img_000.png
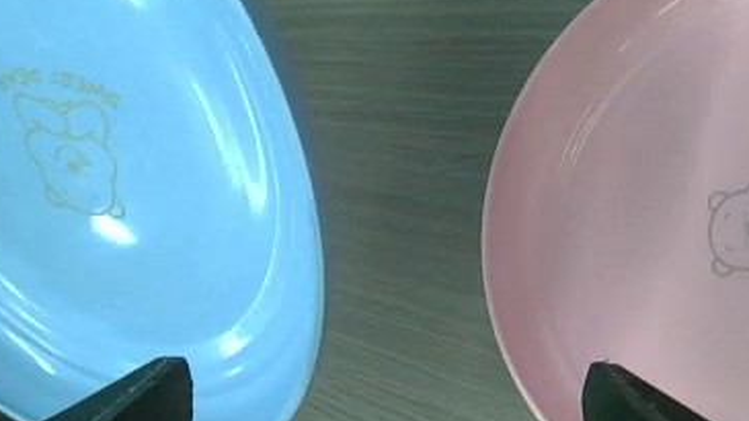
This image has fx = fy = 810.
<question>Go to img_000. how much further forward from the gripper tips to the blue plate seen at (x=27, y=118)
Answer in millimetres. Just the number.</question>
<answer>98</answer>
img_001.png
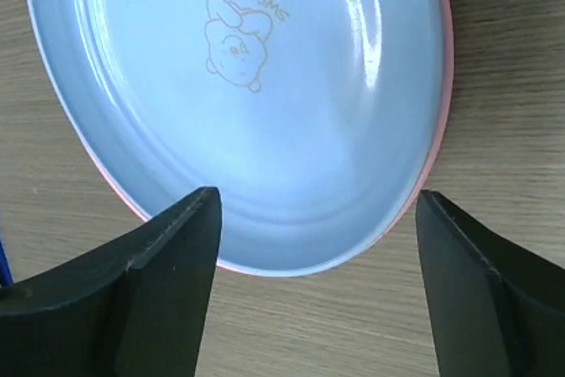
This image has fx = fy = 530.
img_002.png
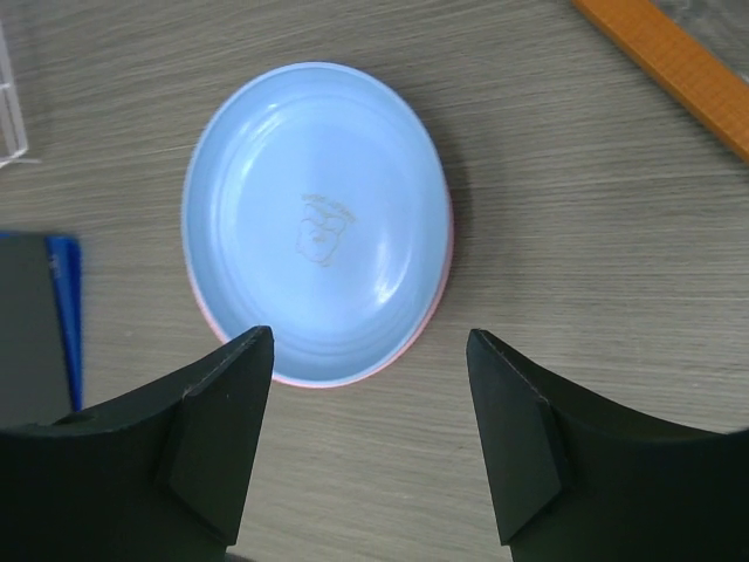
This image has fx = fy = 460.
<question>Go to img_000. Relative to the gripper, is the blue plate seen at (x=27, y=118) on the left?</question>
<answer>yes</answer>
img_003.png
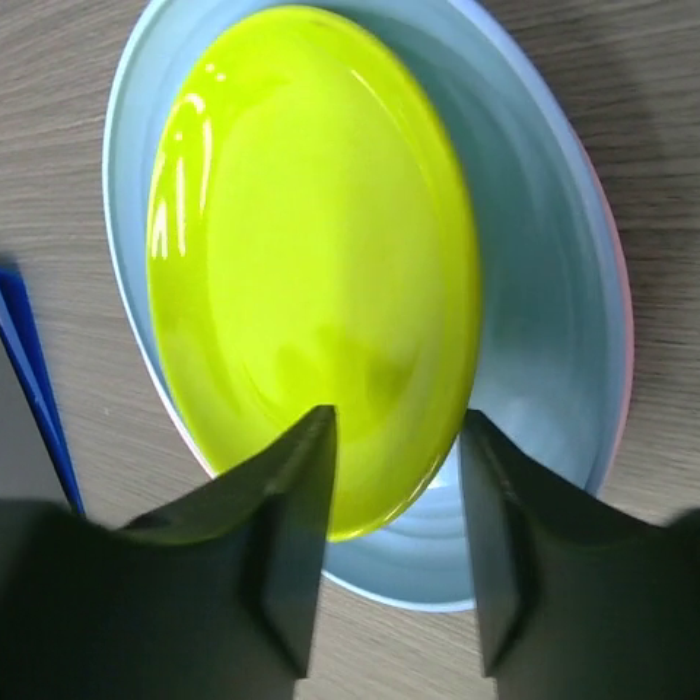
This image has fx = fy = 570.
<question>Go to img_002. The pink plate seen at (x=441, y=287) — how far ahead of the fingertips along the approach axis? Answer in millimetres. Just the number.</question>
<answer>80</answer>
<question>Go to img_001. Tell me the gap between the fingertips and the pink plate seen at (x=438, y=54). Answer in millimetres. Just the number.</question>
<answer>56</answer>
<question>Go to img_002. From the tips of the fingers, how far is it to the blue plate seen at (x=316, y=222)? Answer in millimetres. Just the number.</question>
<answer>169</answer>
